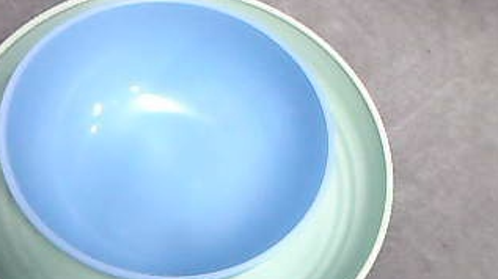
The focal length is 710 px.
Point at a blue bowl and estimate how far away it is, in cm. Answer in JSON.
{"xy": [164, 132], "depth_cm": 35.2}
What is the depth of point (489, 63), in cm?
42.8
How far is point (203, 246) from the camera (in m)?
0.331
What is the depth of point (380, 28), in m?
0.421
